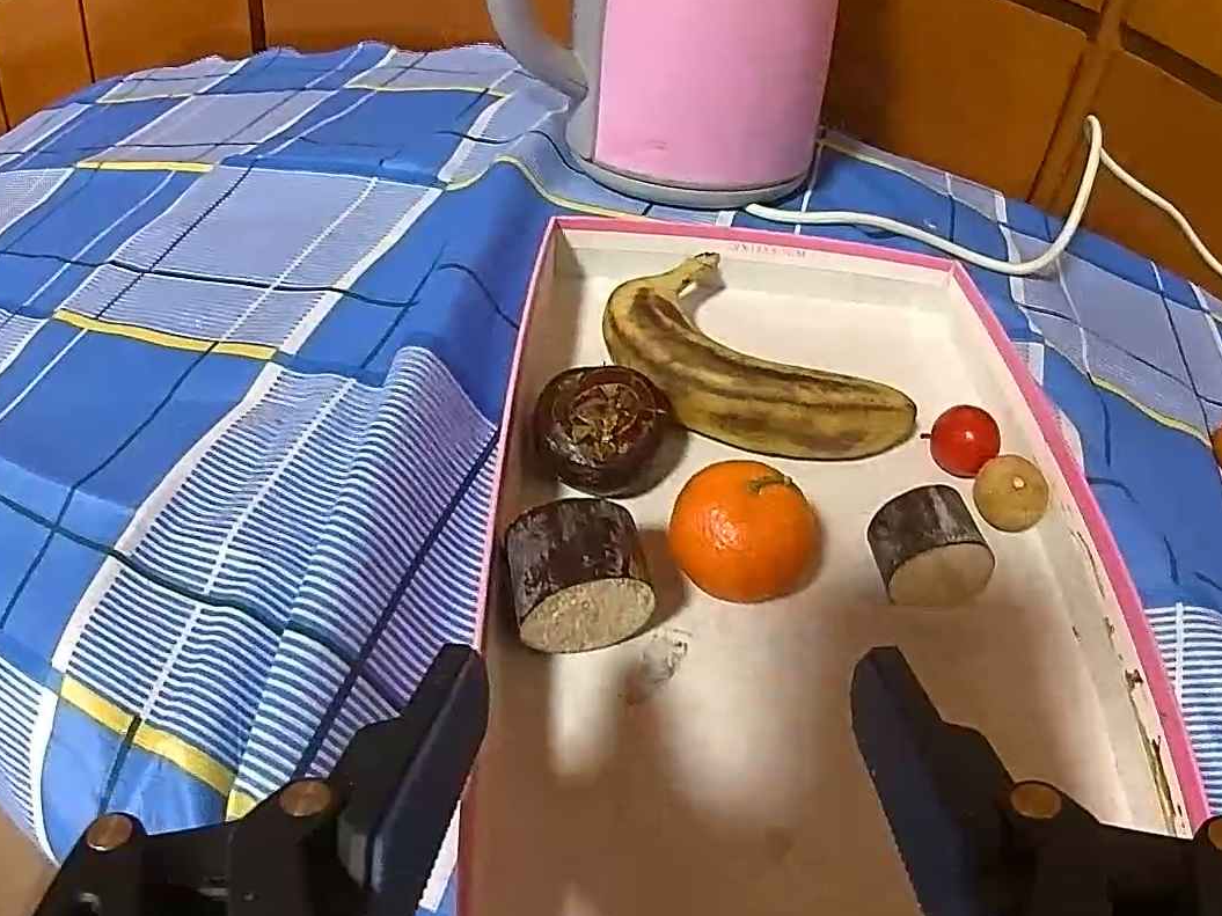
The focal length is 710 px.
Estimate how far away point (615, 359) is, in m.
0.247
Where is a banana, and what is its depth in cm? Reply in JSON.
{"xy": [727, 395], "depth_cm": 22.5}
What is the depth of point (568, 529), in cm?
16.8
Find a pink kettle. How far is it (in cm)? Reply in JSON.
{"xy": [688, 71], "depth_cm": 30.4}
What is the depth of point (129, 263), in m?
0.293
